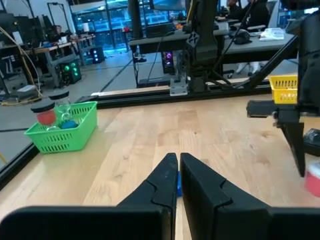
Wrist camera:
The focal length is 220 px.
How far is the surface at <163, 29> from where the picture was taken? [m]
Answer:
1.06 meters
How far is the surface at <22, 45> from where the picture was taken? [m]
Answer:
3.41 meters
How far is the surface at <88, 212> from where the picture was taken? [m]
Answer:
0.03 meters
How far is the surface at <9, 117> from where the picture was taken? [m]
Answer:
2.92 meters
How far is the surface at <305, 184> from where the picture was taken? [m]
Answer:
0.28 meters
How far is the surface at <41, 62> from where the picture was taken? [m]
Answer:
3.73 meters
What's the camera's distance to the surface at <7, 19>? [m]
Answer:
3.28 meters
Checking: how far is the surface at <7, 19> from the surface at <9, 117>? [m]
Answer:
1.59 meters
